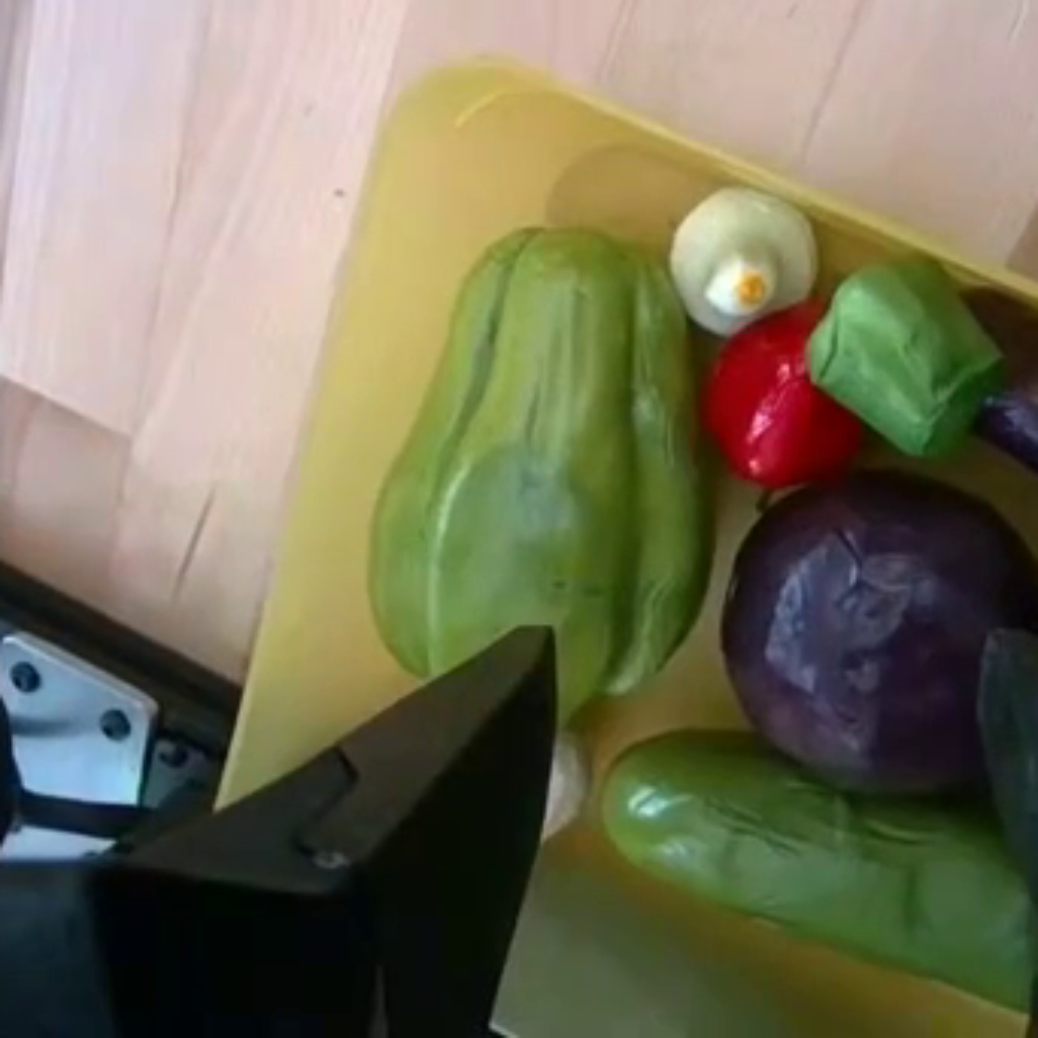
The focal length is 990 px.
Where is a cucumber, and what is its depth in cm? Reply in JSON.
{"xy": [872, 872], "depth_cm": 19.9}
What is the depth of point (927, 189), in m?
0.20
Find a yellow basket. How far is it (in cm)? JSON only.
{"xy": [508, 153], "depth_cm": 21.8}
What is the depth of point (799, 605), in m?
0.18
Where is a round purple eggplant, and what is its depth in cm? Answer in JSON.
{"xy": [887, 569], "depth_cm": 17.4}
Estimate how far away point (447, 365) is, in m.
0.19
